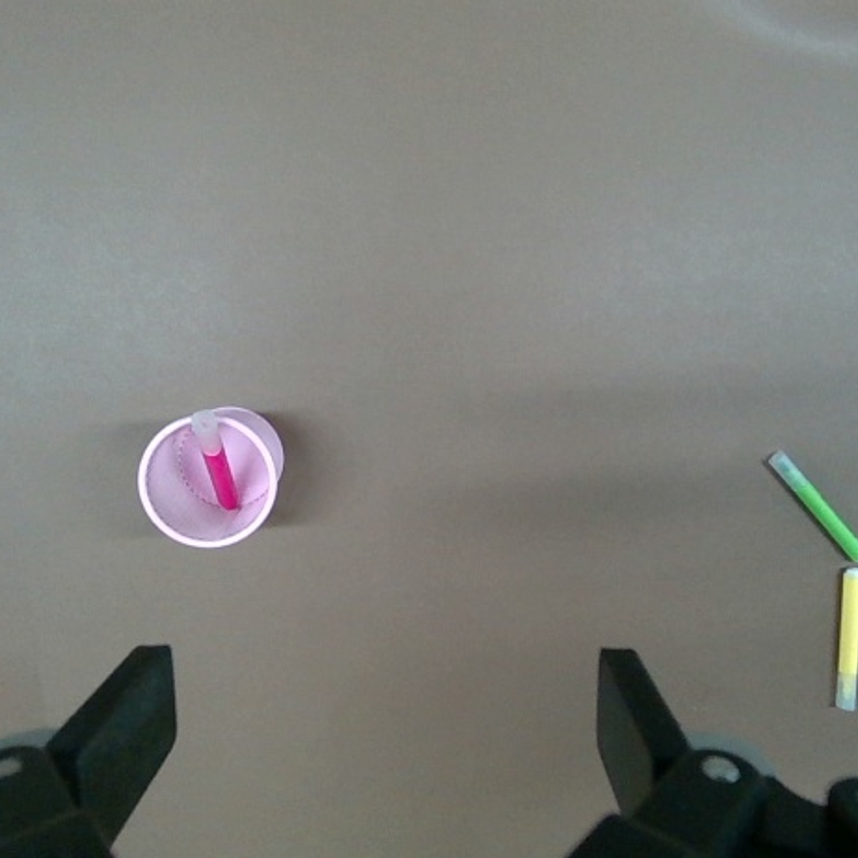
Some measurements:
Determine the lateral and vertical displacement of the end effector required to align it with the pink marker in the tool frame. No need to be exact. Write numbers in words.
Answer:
Thirteen centimetres to the left / three centimetres up
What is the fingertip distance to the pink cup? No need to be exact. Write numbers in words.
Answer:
Forty-one centimetres
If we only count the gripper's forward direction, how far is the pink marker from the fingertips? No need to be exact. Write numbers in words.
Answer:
Thirty centimetres
